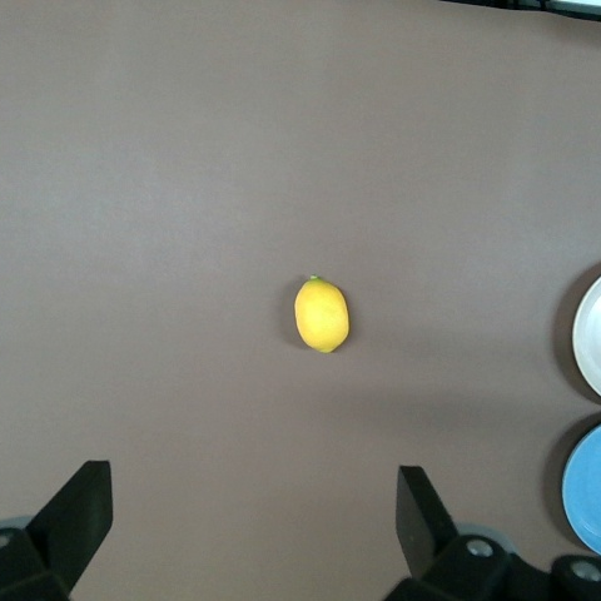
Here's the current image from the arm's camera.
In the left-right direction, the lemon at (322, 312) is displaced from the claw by 5 cm right.
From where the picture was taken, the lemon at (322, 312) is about 56 cm away.
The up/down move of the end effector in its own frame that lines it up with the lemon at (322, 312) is 2 cm up.
